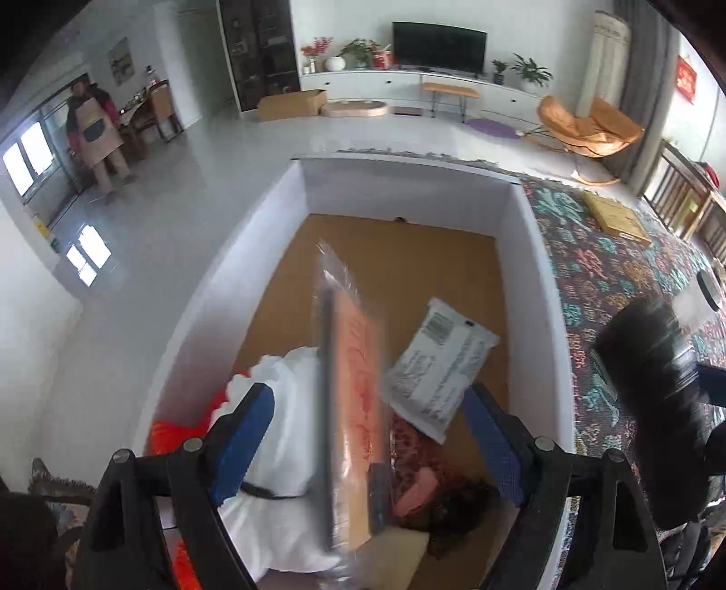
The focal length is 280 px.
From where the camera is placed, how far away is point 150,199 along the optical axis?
1.687m

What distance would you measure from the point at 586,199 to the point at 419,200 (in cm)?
44.1

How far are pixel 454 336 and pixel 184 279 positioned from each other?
1.390 m

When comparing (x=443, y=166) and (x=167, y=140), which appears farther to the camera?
(x=167, y=140)

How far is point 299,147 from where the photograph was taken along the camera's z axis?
1.755 metres

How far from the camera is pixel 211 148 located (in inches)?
79.85

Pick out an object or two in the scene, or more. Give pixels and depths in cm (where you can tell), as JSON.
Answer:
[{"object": "pale printed packet", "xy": [438, 363], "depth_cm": 26.9}, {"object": "white box", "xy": [408, 182], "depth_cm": 34.1}, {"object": "white cloth", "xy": [282, 435]}, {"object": "clear sleeve", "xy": [351, 400]}]

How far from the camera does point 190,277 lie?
121.0cm

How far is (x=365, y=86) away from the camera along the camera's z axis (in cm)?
201.7

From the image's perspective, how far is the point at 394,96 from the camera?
2.059 m

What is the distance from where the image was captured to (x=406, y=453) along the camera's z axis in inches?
8.16

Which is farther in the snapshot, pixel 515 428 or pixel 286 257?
pixel 286 257

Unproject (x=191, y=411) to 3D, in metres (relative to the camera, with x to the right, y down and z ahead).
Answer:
(-0.173, 0.099, 0.222)

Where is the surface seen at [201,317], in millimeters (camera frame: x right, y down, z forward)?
(-158, 6, 234)

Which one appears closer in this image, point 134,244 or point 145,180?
point 134,244

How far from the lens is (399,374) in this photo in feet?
0.871

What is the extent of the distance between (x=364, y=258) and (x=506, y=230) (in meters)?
0.196

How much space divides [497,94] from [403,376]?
9.223 ft
